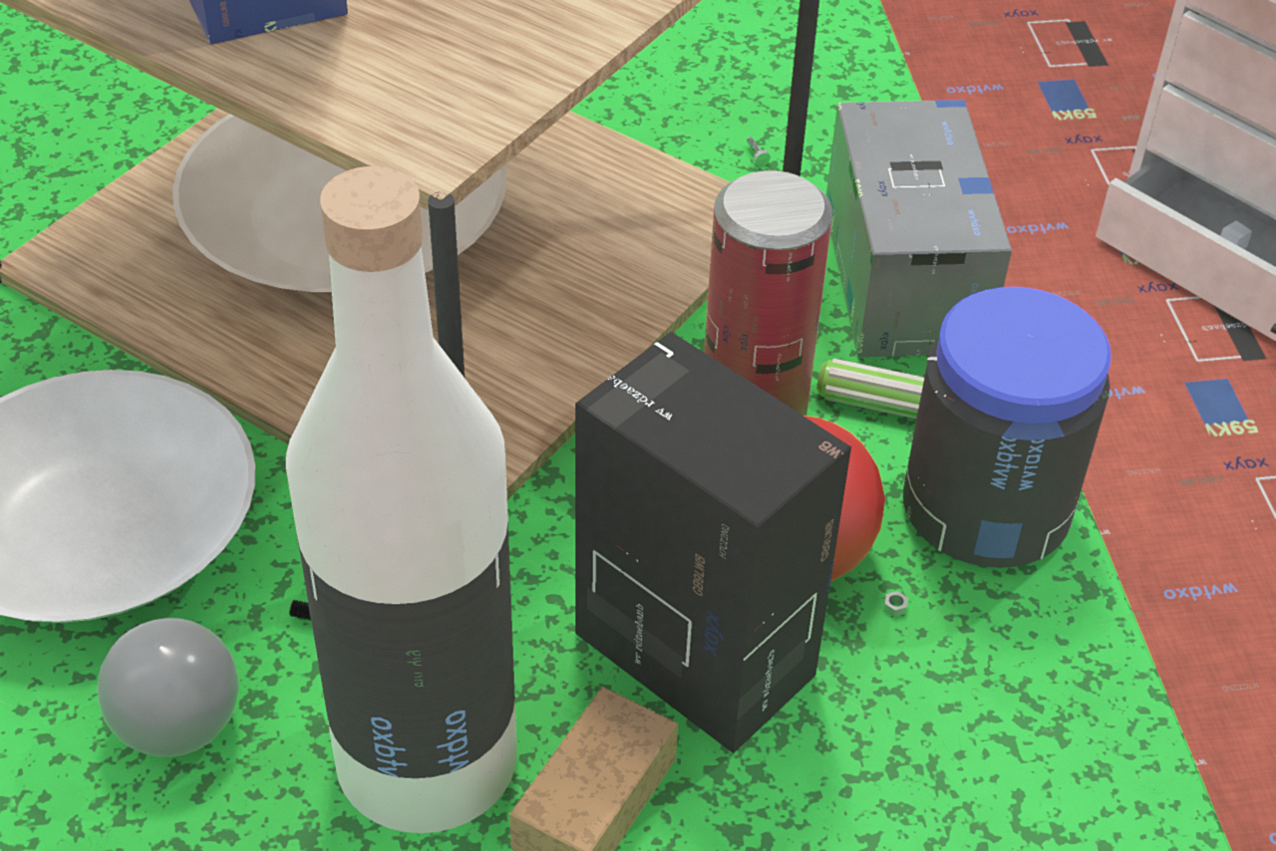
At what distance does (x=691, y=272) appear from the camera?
990 mm

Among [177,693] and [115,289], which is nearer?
[177,693]

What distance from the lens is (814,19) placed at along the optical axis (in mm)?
935

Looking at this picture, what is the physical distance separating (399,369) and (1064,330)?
33.8 centimetres

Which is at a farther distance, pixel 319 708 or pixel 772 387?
pixel 772 387

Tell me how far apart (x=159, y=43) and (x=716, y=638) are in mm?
339

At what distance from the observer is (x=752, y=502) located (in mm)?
692

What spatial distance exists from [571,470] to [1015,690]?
0.233 m

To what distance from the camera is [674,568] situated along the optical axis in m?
0.742

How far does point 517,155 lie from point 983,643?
398mm

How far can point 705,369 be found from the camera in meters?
0.740

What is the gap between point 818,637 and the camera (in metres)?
0.798

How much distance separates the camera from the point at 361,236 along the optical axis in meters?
0.563

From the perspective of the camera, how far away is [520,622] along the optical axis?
32.98 inches

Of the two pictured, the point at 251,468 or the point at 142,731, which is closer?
the point at 142,731

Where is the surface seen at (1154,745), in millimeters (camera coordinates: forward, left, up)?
(800, -221, -137)

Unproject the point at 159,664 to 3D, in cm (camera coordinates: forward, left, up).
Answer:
(74.9, 19.1, -9.5)
